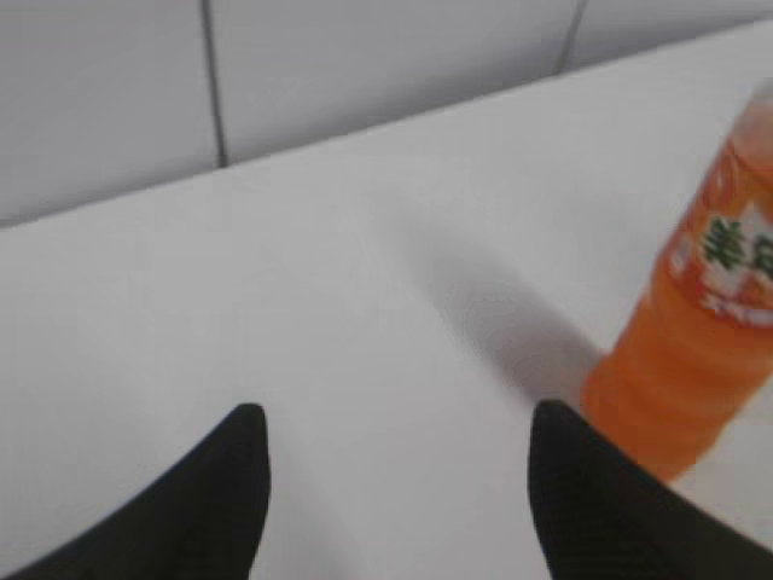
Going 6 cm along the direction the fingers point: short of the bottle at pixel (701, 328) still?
yes
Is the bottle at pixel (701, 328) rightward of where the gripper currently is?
yes
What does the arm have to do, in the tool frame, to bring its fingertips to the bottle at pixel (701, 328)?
right 11.4 cm, down 2.4 cm and forward 10.2 cm
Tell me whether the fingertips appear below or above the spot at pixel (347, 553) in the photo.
above
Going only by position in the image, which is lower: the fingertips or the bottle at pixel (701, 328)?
the fingertips
